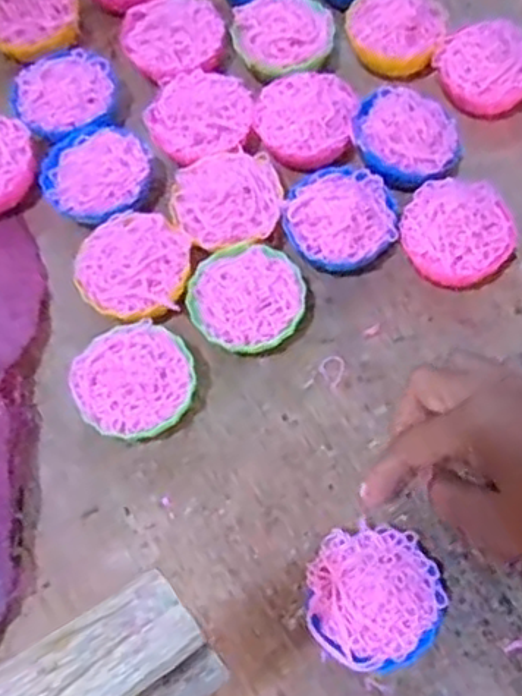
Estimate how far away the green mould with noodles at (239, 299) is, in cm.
45.1
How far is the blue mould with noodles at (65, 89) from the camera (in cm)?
50.7
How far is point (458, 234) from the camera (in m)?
0.447
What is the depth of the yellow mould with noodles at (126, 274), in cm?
46.0
